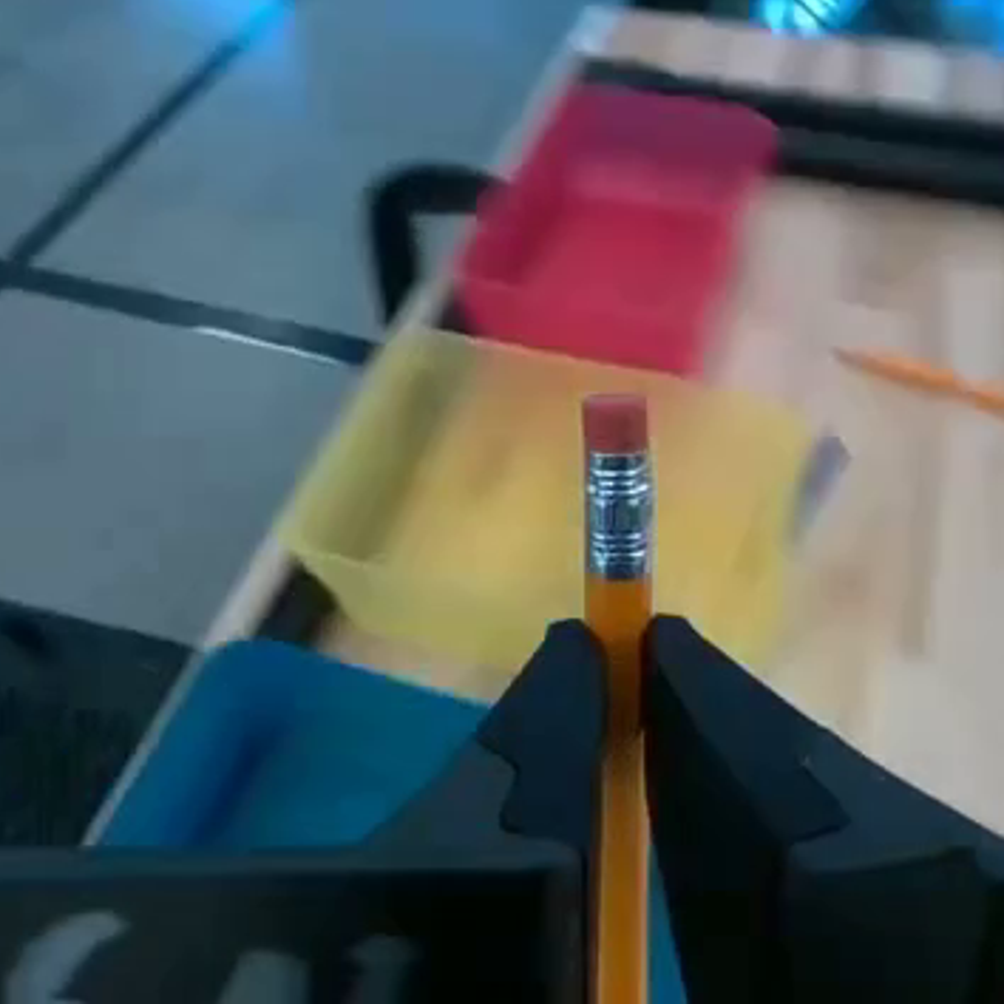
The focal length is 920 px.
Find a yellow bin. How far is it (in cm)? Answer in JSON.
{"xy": [429, 523], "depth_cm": 43.3}
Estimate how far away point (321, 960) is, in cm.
3.6
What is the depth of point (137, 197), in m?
1.989
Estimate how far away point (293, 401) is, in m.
1.610
